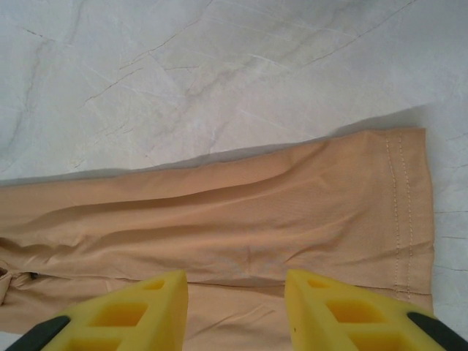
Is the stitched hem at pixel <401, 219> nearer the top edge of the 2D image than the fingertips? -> Yes
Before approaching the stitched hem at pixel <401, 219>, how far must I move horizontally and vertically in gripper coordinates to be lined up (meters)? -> Right: 0.100 meters, then down: 0.026 meters
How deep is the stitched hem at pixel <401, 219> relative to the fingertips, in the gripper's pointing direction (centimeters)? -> 7.4 centimeters
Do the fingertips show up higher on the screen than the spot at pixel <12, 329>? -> Yes
